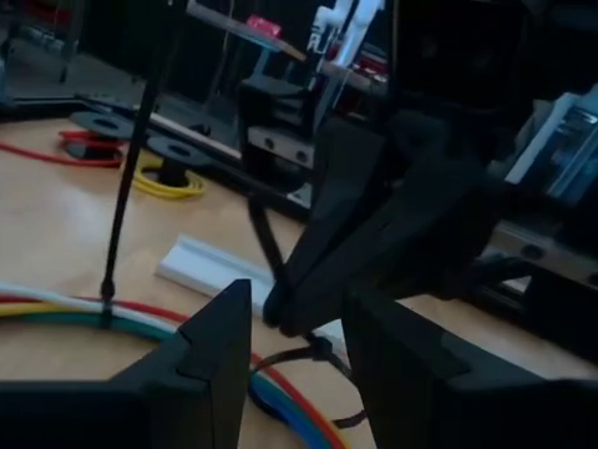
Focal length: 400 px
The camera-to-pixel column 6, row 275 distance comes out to 0.21 metres.
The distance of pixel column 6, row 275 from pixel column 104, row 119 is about 0.24 metres.
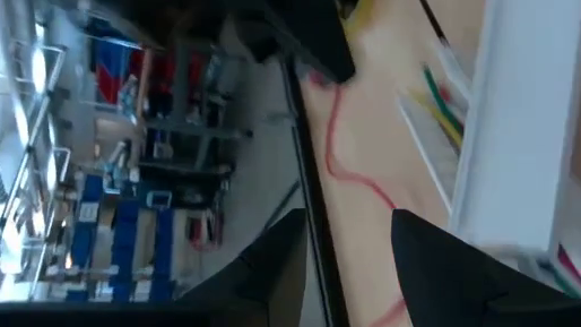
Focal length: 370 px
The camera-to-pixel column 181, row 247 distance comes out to 4.10 metres.
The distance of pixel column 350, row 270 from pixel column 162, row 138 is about 3.39 metres.
